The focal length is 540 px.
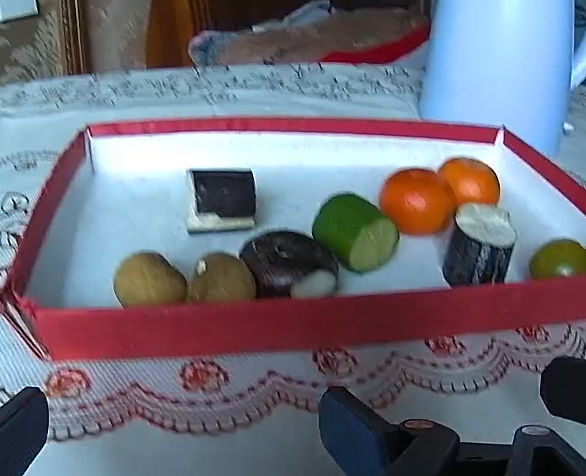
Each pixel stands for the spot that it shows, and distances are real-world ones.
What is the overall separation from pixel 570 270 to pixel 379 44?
1319mm

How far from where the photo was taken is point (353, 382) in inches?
8.07

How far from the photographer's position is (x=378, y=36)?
1.476 m

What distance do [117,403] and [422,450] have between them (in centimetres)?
13.1

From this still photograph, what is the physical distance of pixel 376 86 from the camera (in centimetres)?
61.2

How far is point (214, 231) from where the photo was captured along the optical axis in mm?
288

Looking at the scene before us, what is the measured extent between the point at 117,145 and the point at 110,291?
0.135 metres

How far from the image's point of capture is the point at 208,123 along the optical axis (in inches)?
13.78

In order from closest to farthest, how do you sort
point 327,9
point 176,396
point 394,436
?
1. point 394,436
2. point 176,396
3. point 327,9

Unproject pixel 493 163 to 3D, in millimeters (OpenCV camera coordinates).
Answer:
(160, -59, 401)

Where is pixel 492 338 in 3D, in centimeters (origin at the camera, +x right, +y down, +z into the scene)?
(9.4, 4.4, 23.4)

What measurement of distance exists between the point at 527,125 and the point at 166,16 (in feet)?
3.152

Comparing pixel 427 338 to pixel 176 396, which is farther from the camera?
pixel 427 338

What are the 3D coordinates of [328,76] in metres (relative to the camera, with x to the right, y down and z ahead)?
(0.048, -0.195, 0.635)

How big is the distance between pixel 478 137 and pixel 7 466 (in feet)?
1.270

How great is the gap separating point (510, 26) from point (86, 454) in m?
0.447

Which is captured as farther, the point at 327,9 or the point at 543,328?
the point at 327,9

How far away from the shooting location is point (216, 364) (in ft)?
0.673

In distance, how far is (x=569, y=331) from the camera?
0.244m

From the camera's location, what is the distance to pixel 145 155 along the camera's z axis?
0.342m

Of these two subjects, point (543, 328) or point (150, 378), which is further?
point (543, 328)

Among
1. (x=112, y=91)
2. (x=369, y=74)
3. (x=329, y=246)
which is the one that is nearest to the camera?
(x=329, y=246)

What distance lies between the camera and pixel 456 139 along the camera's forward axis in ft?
1.286
